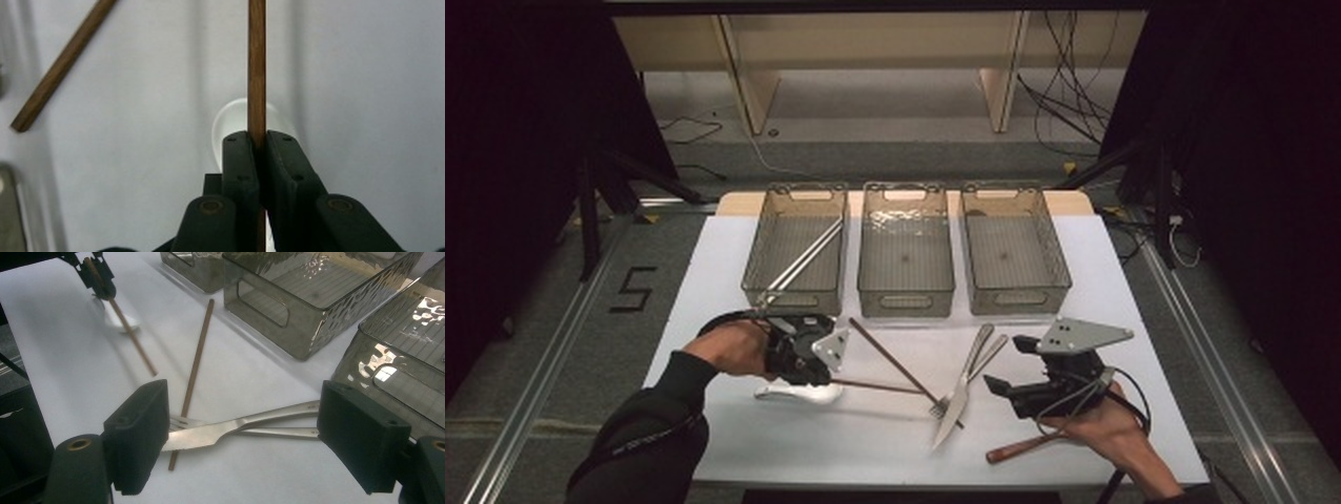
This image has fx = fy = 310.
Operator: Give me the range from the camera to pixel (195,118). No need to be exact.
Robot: In camera coordinates, pixel (195,118) has a depth of 17 centimetres.
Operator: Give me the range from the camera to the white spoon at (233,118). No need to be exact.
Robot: In camera coordinates, the white spoon at (233,118) has a depth of 16 centimetres.
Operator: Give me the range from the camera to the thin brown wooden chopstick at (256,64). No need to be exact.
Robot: In camera coordinates, the thin brown wooden chopstick at (256,64) has a depth of 9 centimetres.
